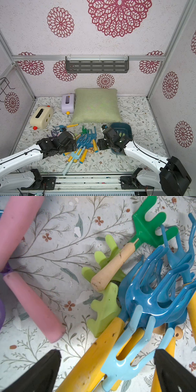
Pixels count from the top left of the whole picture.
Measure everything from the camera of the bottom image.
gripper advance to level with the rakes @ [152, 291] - 77 millimeters
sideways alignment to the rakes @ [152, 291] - Right 60 millimeters
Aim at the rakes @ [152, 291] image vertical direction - Up
